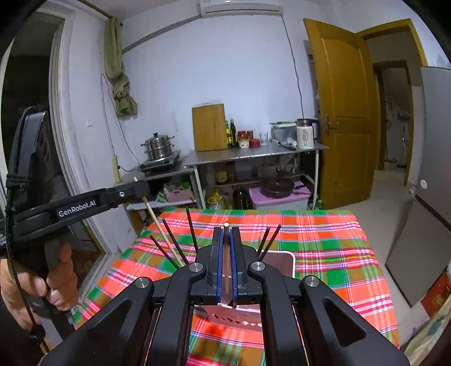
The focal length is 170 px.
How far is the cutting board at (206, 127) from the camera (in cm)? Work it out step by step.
Real span: about 32.5 cm
Edge pixels: (192, 129), (226, 126)
Span in the image = sqrt((226 - 192)^2 + (129 - 126)^2) = 34 px
Distance from the camera = focal length * real span / span in the image = 170 * 32.5 / 34 = 162.5 cm
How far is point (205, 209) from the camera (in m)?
0.695
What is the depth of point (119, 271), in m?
0.404
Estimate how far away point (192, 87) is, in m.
1.458
